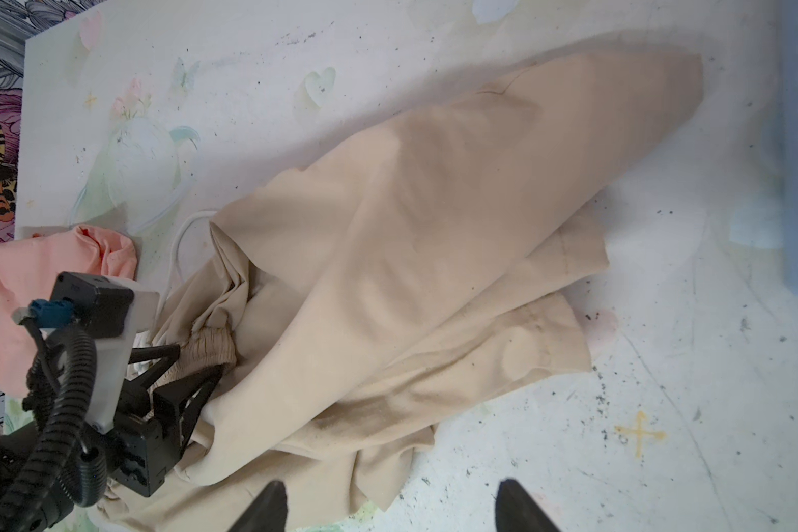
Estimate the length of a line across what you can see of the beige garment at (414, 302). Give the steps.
True size ≈ 18.1 cm
Edge pixels: (317, 161), (482, 401)
Size in the image = sqrt((482 - 317)^2 + (401 - 161)^2) = 291 px
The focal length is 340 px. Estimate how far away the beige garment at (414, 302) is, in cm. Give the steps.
Distance from the camera = focal length * true size / size in the image = 340 * 18.1 / 291 = 21.1 cm
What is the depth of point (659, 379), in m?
0.210
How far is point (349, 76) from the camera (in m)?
0.305
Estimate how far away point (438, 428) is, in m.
0.265
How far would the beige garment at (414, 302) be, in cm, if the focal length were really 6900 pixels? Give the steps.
Distance from the camera = focal length * true size / size in the image = 6900 * 18.1 / 291 = 429.2 cm
